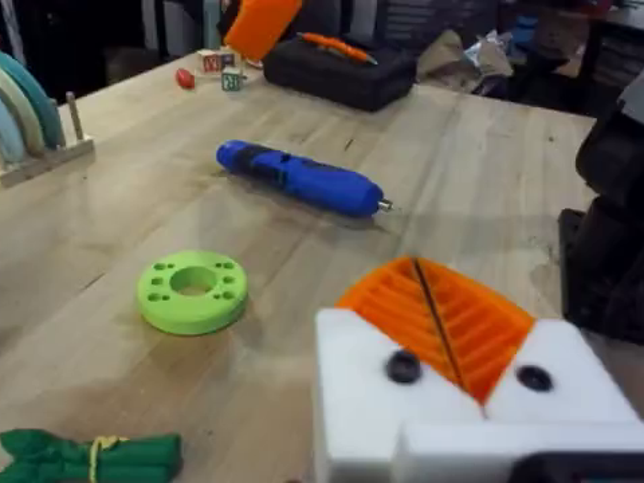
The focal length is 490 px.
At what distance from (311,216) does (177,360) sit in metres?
0.231

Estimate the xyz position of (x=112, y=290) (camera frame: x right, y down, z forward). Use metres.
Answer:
(-0.178, 0.041, 0.405)

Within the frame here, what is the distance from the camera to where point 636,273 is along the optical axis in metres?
0.414

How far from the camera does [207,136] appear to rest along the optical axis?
677 mm

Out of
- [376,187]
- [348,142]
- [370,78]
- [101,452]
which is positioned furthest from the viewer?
[370,78]

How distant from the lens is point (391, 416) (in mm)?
100

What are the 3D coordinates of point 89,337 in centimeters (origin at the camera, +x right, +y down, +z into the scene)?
(-17.6, 7.3, 36.1)

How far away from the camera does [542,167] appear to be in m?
0.690

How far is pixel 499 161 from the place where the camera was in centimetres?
69.0

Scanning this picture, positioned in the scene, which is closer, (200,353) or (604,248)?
(200,353)

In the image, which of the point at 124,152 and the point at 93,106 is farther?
the point at 93,106

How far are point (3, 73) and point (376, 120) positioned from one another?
506 millimetres

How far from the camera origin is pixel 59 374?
13.01 inches

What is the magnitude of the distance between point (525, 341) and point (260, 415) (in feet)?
0.775

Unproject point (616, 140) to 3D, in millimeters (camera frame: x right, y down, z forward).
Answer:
(223, -77, 383)

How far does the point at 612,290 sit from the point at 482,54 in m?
1.133

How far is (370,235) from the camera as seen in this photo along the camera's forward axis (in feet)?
1.677

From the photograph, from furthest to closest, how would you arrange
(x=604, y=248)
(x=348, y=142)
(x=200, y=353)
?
(x=348, y=142) → (x=604, y=248) → (x=200, y=353)

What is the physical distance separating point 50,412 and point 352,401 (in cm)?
28.4

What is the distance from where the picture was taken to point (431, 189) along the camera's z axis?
604 millimetres

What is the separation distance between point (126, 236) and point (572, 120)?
76.0 cm

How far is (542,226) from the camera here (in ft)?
1.837

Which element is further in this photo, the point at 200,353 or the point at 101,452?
the point at 200,353
